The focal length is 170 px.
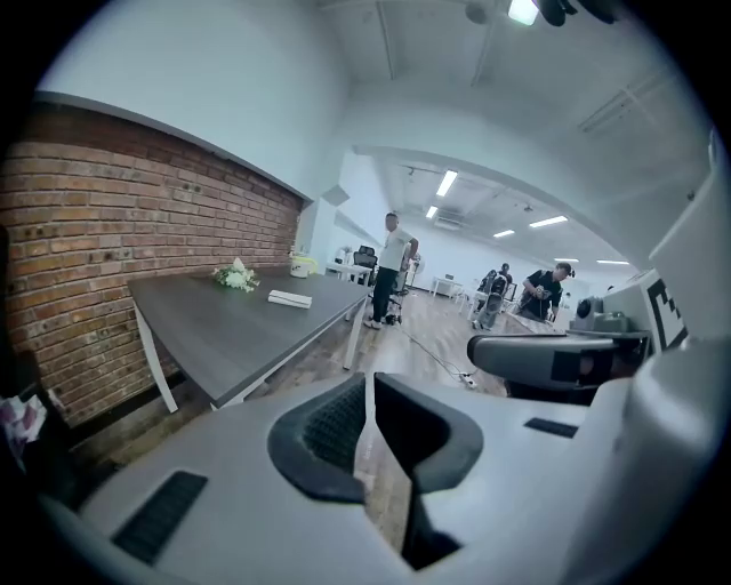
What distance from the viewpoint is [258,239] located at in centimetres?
121.0

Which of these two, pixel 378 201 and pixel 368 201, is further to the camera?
pixel 378 201

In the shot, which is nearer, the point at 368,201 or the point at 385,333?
the point at 385,333

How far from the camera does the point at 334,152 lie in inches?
56.79

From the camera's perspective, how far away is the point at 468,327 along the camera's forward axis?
3413 mm

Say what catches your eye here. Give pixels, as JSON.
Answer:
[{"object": "small glasses case", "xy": [288, 301]}]

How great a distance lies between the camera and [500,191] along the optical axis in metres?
3.05

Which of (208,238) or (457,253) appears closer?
(208,238)

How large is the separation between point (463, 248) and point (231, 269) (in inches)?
228.76

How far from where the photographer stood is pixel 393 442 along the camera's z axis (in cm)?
8.2

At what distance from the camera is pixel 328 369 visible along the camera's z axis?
4.439ft

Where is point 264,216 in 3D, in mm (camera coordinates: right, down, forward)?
(-807, -599, 1192)

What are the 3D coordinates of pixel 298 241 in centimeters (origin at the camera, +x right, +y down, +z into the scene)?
(-69.2, -51.5, 166.6)

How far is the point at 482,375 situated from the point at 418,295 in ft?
12.71

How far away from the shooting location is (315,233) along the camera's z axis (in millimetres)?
1680

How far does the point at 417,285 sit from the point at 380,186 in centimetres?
351.0

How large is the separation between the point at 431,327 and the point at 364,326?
1.31 m

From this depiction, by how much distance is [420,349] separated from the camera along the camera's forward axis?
2.10 meters
